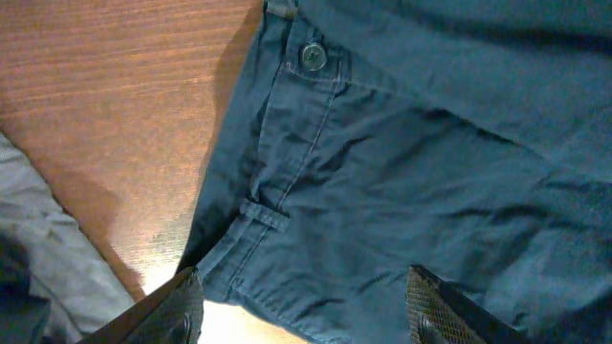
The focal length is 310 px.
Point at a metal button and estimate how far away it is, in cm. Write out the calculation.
Location: (313, 52)
Edge pixels: (314, 43), (314, 71)
Size in the image = 71 - 43 = 28 px
Physical size ≈ 1.6 cm
Depth = focal length * physical size / size in the image = 310 * 1.6 / 28 = 17.7 cm
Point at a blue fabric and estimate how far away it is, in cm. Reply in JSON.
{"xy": [419, 154], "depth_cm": 22.1}
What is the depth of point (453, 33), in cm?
19.3
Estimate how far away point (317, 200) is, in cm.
22.6
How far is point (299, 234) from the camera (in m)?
0.229
